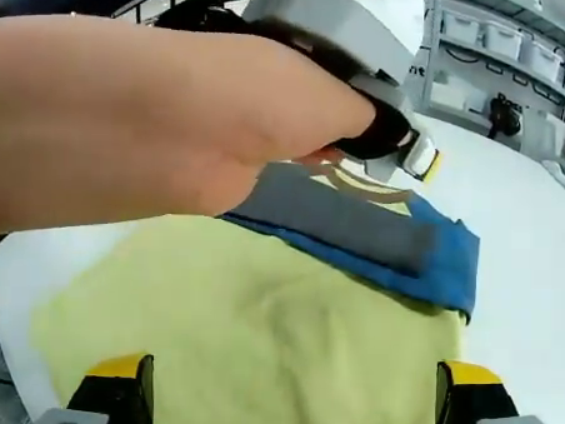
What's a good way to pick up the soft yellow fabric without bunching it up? Pinch it gently by the edges
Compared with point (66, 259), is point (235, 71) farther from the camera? no
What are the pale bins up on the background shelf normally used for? They are used for storing and organizing things.
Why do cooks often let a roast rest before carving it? To keep the meat juicy
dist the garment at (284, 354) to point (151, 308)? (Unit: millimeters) 115
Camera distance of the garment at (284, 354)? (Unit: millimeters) 161
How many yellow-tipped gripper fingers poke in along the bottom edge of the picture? Two
